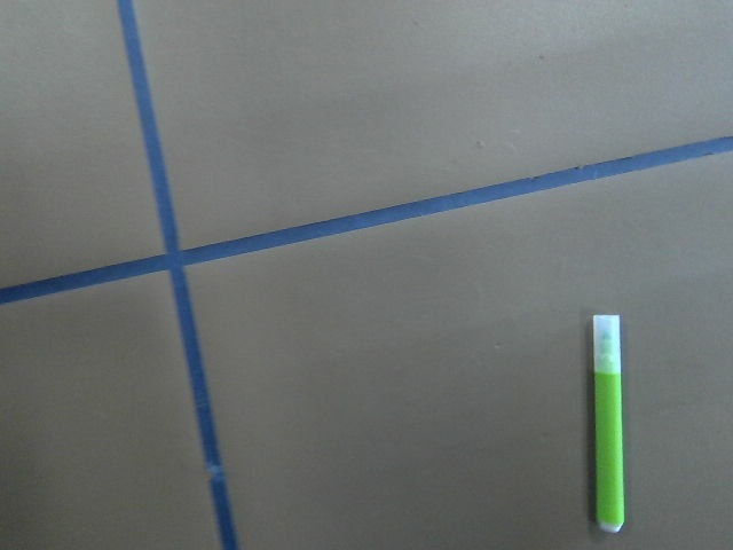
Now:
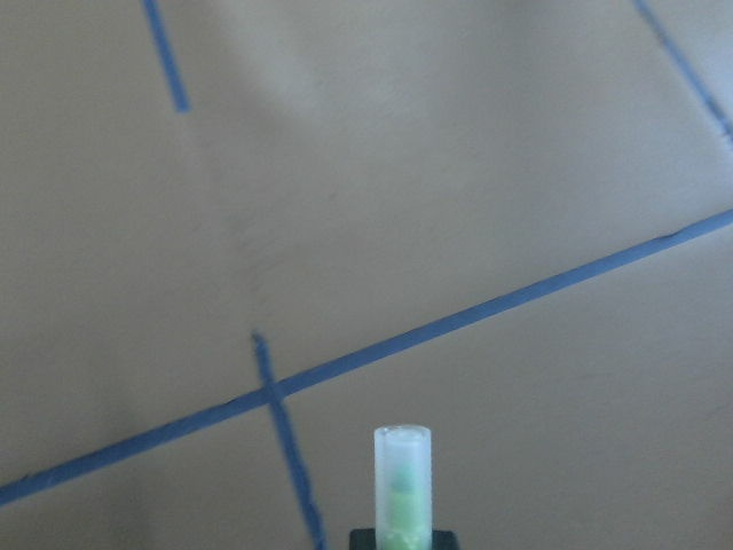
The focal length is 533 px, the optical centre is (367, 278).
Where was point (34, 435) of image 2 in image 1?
[576, 139]
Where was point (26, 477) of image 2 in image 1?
[571, 171]
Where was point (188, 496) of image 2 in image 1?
[696, 208]
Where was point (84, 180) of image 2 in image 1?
out of view
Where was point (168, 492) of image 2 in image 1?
[681, 202]
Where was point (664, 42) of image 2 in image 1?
out of view
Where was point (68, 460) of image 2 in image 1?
[603, 163]
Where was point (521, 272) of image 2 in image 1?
out of view
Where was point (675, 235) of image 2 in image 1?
out of view
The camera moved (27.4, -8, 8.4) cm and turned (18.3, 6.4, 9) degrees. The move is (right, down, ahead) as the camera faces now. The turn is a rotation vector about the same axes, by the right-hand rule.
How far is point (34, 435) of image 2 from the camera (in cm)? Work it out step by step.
Same point in image 1: (576, 139)
Lens distortion: small
Without the rotation = (576, 139) rotated by (-18.3, -6.4, -9) degrees = (494, 289)
Shift in x = 494 - 34 = 460 px
Pixels from centre = 494 - 367 = 127 px
Depth = (focal length × move right - pixels from centre × move ahead) / shift = (533 × 27.4 - 127 × 8.4) / 460 = (14604.2 - 1066.8) / 460 = 13537.4 / 460 = 29.4 cm
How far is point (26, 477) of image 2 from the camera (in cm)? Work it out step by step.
Same point in image 1: (571, 171)
Lens distortion: small
Without the rotation = (571, 171) rotated by (-18.3, -6.4, -9) degrees = (497, 319)
Shift in x = 497 - 26 = 471 px
Pixels from centre = 497 - 367 = 130 px
Depth = (focal length × move right - pixels from centre × move ahead) / shift = (533 × 27.4 - 130 × 8.4) / 471 = (14604.2 - 1092) / 471 = 13512.2 / 471 = 28.7 cm
